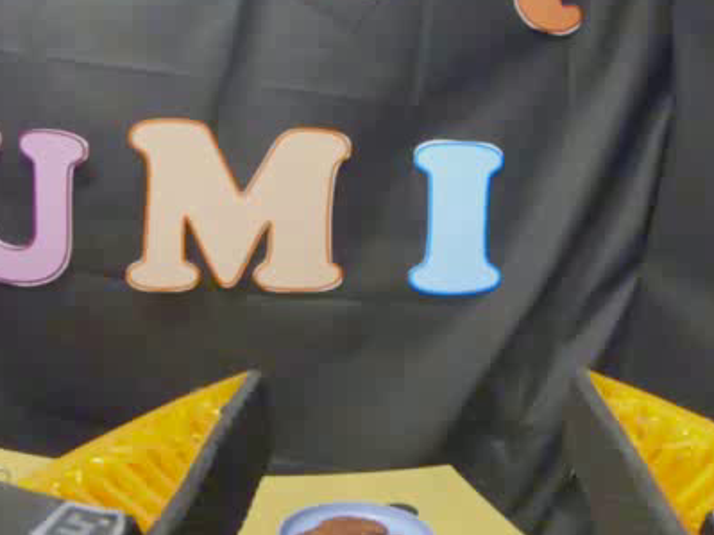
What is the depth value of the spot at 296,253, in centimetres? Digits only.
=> 92.4
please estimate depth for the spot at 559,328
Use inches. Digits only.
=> 38.7
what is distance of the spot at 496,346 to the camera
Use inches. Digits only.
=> 37.5
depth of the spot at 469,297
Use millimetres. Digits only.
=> 965
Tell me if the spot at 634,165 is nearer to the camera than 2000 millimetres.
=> yes
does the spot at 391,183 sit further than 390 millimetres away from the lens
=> yes
